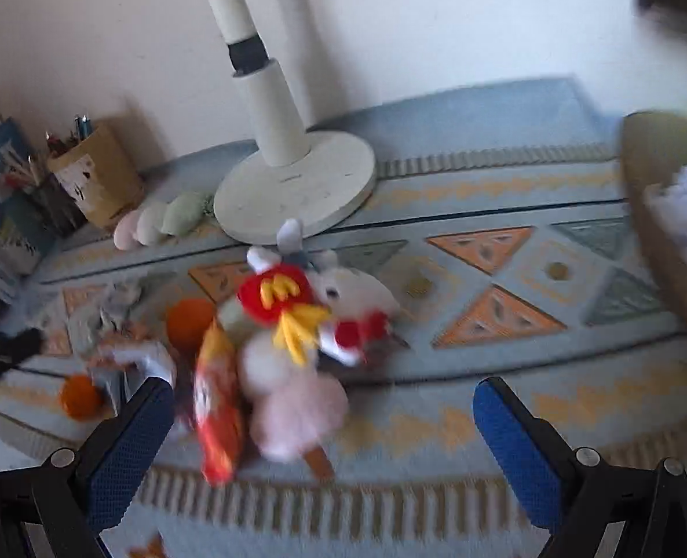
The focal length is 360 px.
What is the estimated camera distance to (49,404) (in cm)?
23.3

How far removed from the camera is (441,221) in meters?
0.271

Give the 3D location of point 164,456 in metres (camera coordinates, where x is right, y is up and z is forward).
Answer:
(-0.115, -0.118, 0.192)

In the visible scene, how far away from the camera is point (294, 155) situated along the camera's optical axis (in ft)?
1.102

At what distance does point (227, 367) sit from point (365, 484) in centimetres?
9.8

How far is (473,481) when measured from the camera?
15.2 centimetres

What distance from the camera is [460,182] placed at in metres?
0.296

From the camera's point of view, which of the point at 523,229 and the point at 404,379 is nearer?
the point at 404,379

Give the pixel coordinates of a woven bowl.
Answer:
(676, 261)

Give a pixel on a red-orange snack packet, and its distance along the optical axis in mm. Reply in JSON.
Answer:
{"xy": [216, 415], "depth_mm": 167}

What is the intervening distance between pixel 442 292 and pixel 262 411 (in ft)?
0.443

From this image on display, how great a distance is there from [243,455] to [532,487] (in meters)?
0.167

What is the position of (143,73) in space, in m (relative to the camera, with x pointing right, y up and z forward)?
(-0.226, 0.236, 0.313)

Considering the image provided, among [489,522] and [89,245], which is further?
[89,245]

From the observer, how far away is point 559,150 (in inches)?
11.68

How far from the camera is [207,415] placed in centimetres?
16.6

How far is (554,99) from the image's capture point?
0.306m

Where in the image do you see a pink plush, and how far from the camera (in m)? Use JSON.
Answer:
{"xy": [296, 415], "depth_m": 0.174}

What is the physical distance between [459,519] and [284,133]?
0.331 m

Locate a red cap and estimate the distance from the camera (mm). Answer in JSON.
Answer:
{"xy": [270, 304], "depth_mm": 182}

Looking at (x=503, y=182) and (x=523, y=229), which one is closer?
(x=523, y=229)
